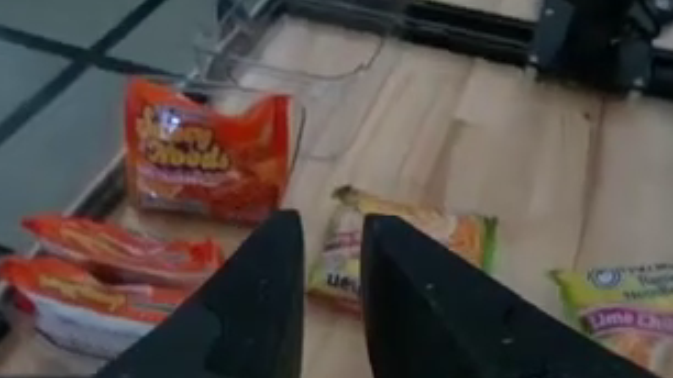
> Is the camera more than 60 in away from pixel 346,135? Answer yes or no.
No.
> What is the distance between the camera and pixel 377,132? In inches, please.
28.8 in.
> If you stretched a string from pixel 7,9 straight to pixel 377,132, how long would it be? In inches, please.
85.2 in.
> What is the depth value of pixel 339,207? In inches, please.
25.4 in.
